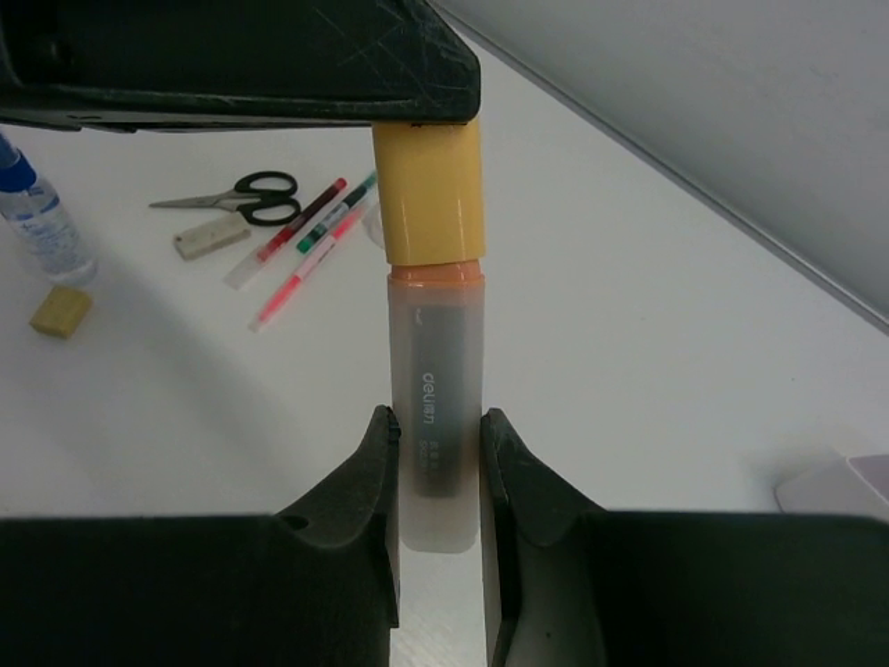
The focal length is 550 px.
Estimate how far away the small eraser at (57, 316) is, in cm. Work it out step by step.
Actual span ≈ 3.4 cm
Edges: (46, 334), (76, 290)
Span in pixels = √((76 - 46)² + (334 - 290)²) = 53 px
Depth = focal length × actual span / span in pixels = 550 × 3.4 / 53 = 35.3 cm
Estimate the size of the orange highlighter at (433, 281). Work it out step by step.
Actual span ≈ 10.1 cm
Edges: (426, 126), (446, 552)
Span in pixels = √((446 - 426)² + (552 - 126)²) = 426 px
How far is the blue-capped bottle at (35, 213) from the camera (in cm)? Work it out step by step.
Actual span ≈ 3.2 cm
Edges: (14, 229), (58, 197)
Span in pixels = √((58 - 14)² + (229 - 197)²) = 54 px
Depth = focal length × actual span / span in pixels = 550 × 3.2 / 54 = 32.6 cm
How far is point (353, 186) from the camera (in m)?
0.482
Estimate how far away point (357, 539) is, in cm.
7.1
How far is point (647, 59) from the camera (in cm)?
59.3
